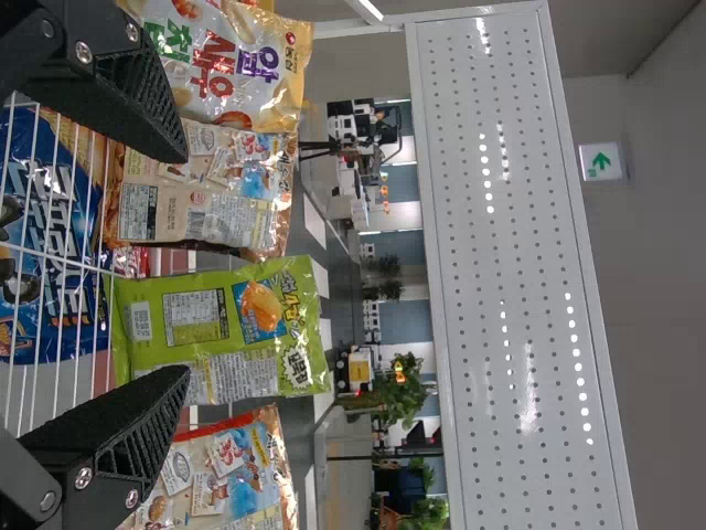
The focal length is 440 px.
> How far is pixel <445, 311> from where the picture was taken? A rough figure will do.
20 inches.
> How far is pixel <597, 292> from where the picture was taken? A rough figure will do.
20 inches.
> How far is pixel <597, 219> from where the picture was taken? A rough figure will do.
92 inches.
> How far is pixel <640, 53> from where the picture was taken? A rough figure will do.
84 inches.
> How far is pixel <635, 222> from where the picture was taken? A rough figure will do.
84 inches.
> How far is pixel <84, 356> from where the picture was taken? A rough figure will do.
19 inches.
